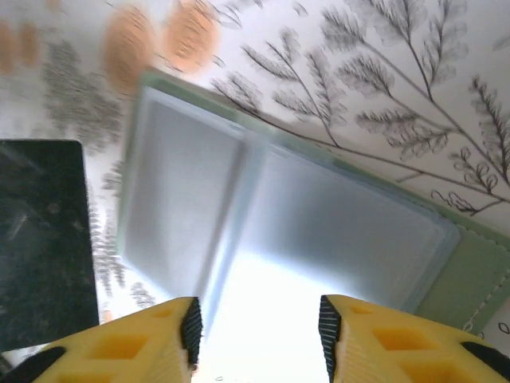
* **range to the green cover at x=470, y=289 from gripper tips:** 6.1cm
